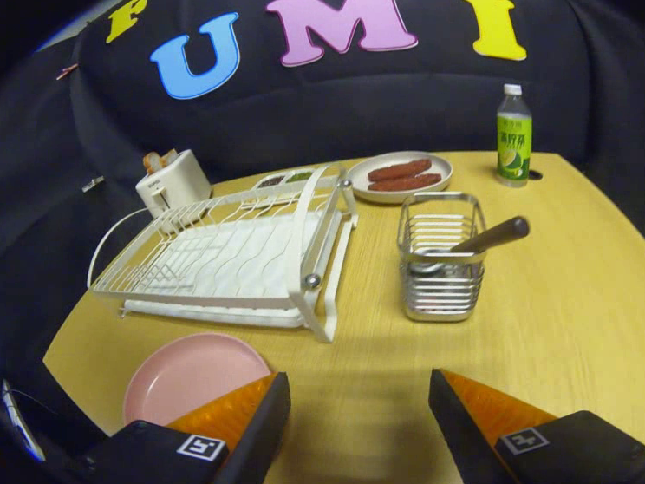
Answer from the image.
(1) Work out how far the plate @ [193, 373] is from the camera's viewpoint.
(1) 15 cm
(2) 9 cm
(3) 25 cm
Solution: (3)
(2) Work out how far pixel [361, 363] is from the camera's viewpoint.
(1) 12 cm
(2) 23 cm
Solution: (2)
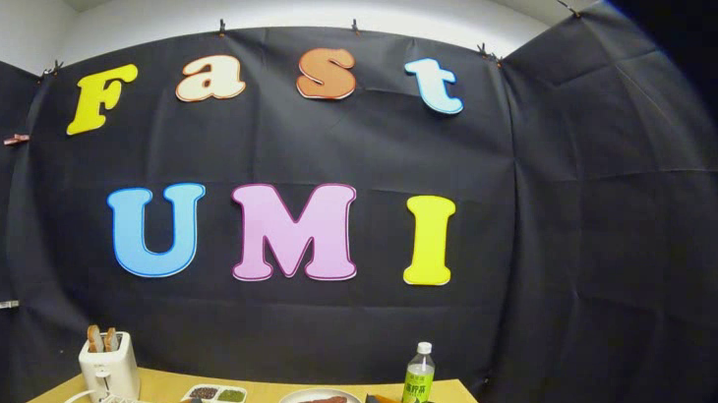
(3) Work out how far pixel [298, 182] is from the camera's viewpoint.
(1) 36 cm
(2) 91 cm
(3) 23 cm
(4) 57 cm
Solution: (2)
(4) Work out how far pixel [460, 194] is from the camera's viewpoint.
(1) 156 cm
(2) 66 cm
(3) 102 cm
(4) 240 cm
Solution: (3)
